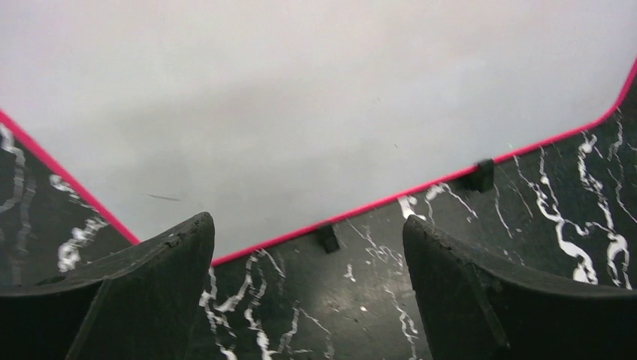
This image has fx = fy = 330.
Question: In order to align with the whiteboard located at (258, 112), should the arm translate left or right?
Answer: It's left for the whiteboard located at (258, 112).

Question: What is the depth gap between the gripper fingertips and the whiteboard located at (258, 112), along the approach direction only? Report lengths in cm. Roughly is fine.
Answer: Approx. 8 cm.

